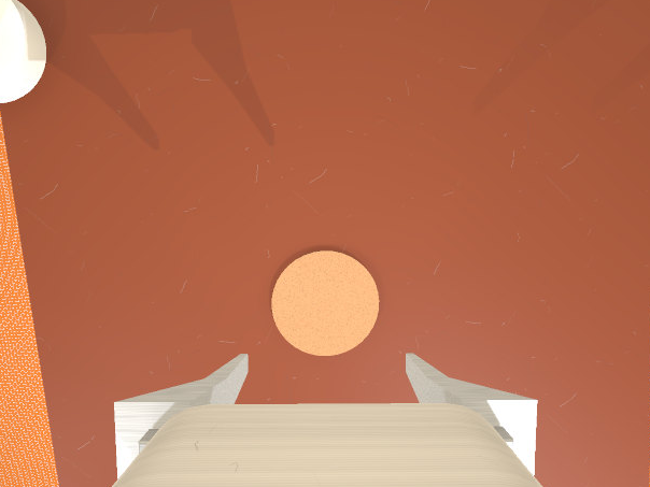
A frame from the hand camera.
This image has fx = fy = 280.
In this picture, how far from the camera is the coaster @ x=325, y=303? Around 25.4 centimetres
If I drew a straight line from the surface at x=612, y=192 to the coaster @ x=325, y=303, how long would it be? Around 29.0 centimetres
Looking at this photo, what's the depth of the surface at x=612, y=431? Around 27.6 centimetres
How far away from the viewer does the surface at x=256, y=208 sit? Around 24.9 centimetres
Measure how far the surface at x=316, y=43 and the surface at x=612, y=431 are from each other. Around 47.4 centimetres
